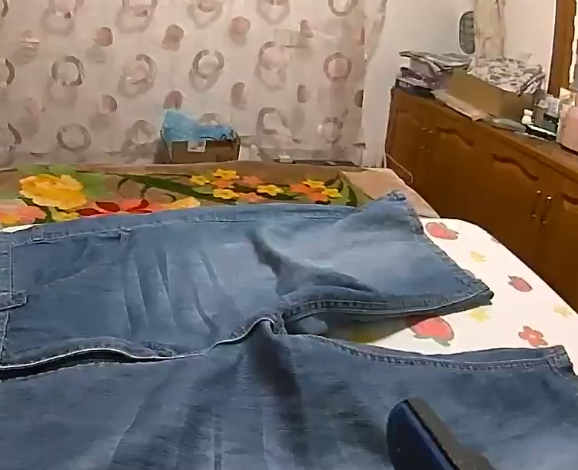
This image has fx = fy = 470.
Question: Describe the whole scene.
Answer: A pair of blue jeans is spread out on a bed covered with a white sheet with red fruit-like prints, with a colorful floral fabric behind it. In the background are a pale wall covering with a circle pattern and a small box with something light blue on top. A brown wooden cabinet with papers and boxes piled on it runs along the right side.

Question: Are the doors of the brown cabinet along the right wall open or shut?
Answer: shut

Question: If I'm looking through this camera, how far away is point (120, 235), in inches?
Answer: 18.8 inches

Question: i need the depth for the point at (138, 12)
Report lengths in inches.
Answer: 72.6 inches

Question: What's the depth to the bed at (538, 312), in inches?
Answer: 18.8 inches

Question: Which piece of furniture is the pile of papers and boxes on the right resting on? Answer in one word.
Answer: cabinet

